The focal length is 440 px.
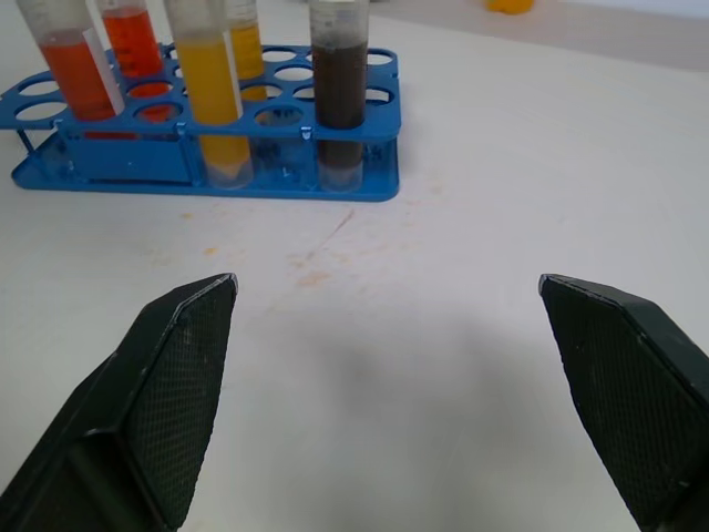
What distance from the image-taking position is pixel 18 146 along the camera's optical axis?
0.316 metres

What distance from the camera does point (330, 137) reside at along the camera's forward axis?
235 millimetres

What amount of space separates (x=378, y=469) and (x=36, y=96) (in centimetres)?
29.5

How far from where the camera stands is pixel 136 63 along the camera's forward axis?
0.937ft

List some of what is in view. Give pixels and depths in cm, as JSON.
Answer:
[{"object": "dark brown tube", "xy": [340, 84], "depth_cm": 22.0}]

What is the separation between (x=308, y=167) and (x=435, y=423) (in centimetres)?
15.6

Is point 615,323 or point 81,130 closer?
point 615,323

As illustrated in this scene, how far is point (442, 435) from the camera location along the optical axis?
0.163 meters

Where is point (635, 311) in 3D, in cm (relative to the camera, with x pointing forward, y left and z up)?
(7.3, -4.8, -0.8)

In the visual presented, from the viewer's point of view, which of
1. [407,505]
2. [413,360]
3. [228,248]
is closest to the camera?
[407,505]

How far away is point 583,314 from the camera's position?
0.084 meters

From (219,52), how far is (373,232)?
12.4 centimetres

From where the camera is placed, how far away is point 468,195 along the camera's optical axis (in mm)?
278

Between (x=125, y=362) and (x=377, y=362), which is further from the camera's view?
(x=377, y=362)

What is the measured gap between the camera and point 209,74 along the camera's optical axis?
22.6cm

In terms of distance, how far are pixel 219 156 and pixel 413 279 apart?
0.439 feet

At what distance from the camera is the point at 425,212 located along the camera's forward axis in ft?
0.878

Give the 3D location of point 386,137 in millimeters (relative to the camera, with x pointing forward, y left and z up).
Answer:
(237, -19, 68)
